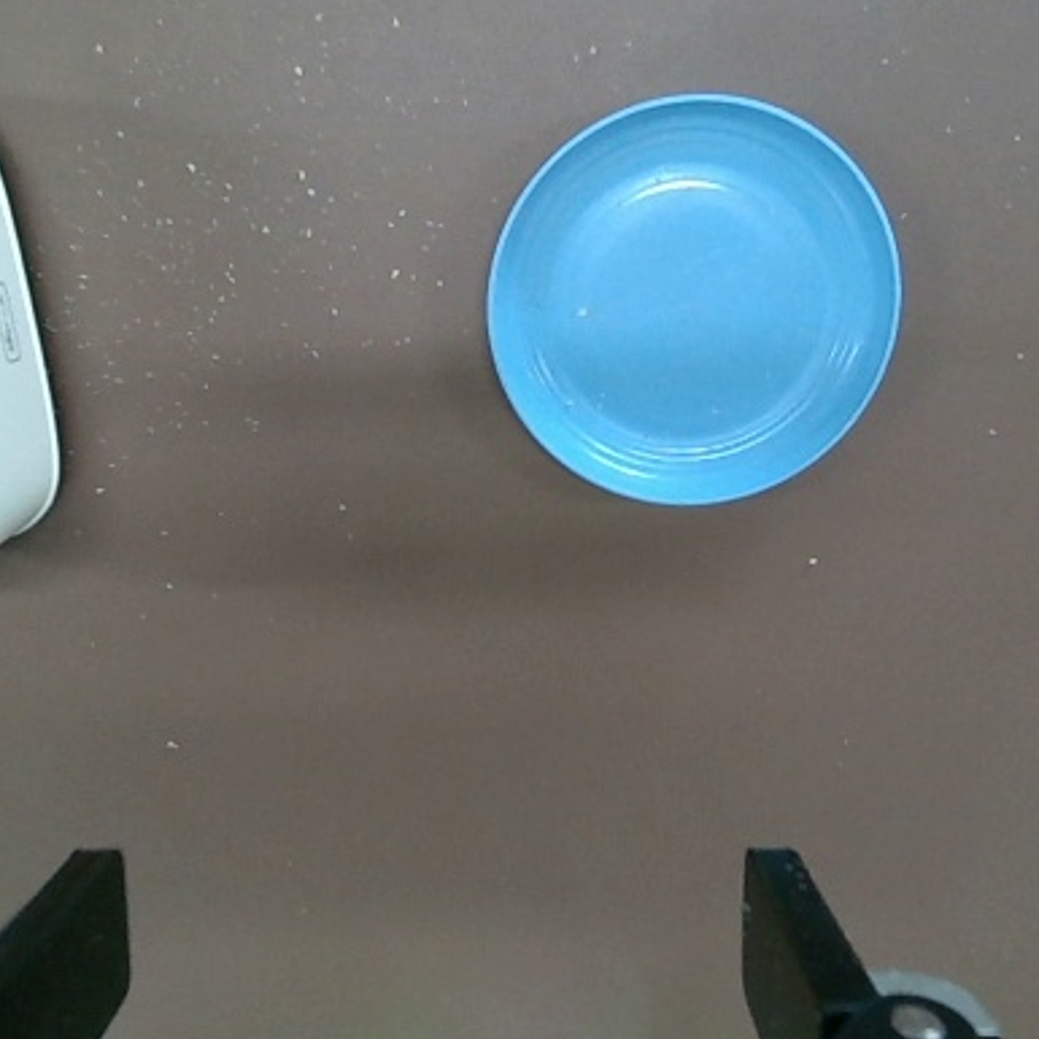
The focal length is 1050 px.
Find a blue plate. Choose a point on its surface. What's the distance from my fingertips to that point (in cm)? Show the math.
Where the fingertips would meet: pixel (440, 871), depth ≈ 16.4 cm
Blue plate: pixel (697, 287), depth ≈ 51.5 cm
Forward = object depth − fingertip depth = 51.5 − 16.4 = 35.1 cm
Right of the fingertips ≈ 10.5 cm
Down from the fingertips ≈ -15.5 cm
Total distance = √(forward² + right² + down²) = √(35.1² + 10.5² + (-15.5)²) = 39.8 cm
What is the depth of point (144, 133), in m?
0.505
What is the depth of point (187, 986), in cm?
66.3
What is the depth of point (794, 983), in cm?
12.1
